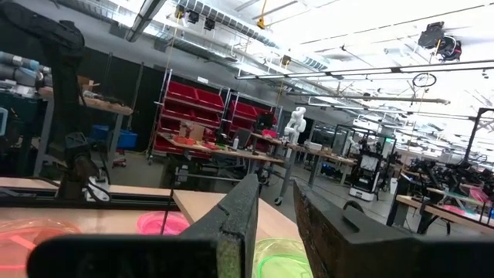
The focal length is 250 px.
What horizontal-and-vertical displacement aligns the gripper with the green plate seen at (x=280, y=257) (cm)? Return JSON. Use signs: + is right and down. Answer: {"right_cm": 2.9, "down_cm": 18.6}
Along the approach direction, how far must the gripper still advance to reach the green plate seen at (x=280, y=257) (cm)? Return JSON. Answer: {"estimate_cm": 13.9}
